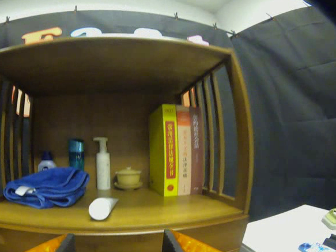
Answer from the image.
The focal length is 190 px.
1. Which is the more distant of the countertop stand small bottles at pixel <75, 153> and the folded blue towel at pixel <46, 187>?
The countertop stand small bottles.
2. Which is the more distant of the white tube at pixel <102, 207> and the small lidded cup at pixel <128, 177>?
The small lidded cup.
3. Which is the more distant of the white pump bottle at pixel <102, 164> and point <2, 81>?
The white pump bottle at pixel <102, 164>.
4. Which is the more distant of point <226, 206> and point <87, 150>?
Point <87, 150>.
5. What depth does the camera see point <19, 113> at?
Approx. 488 millimetres.
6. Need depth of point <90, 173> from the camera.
Approx. 580 millimetres.
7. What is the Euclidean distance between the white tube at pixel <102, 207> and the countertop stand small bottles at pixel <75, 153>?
Approx. 330 millimetres.
